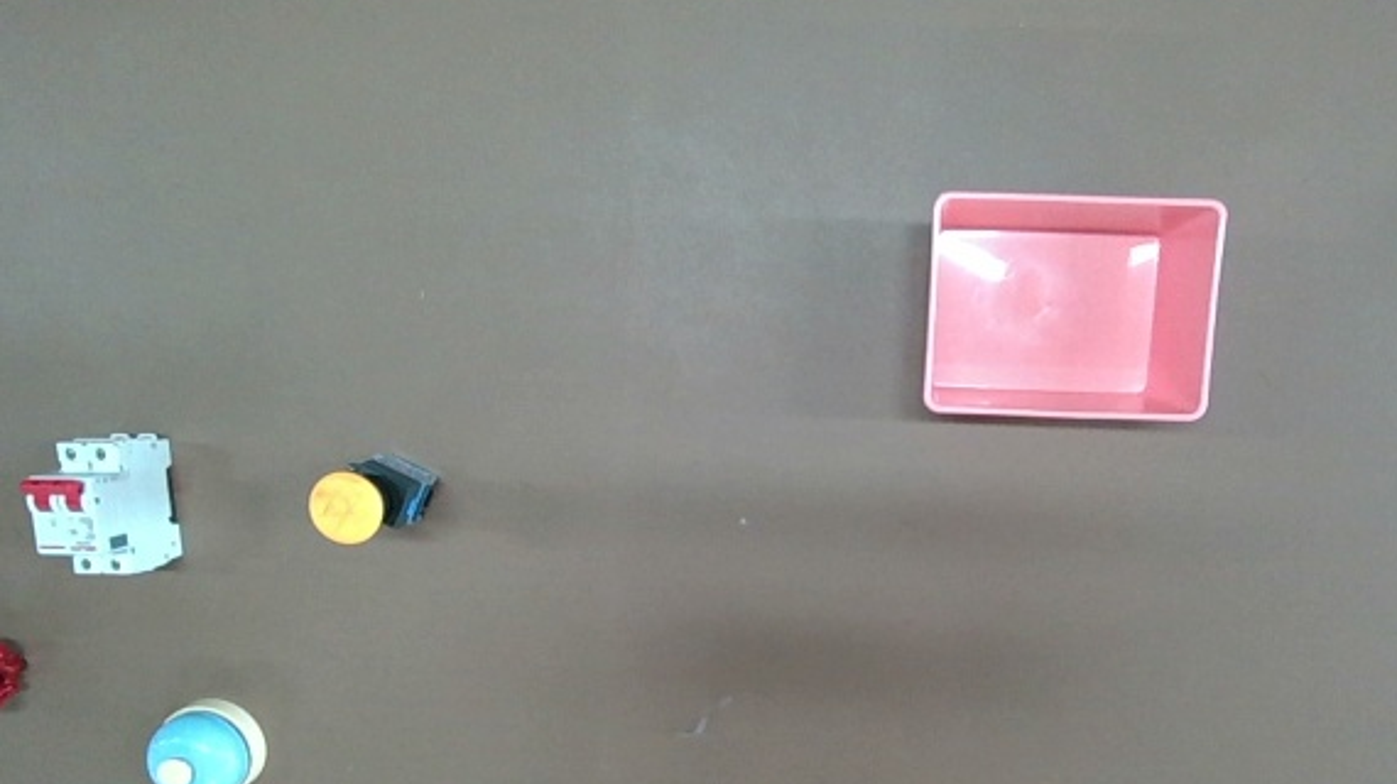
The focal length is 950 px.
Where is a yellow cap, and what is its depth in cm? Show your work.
Location: (346, 501)
Edges: (310, 507), (383, 507)
Size in the image = 383 - 310 = 73 px
Actual size ≈ 3.9 cm
Depth = focal length * actual size / size in the image = 950 * 3.9 / 73 = 50.8 cm
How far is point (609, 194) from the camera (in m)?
0.538
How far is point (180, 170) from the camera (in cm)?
54.3
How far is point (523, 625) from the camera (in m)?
0.589
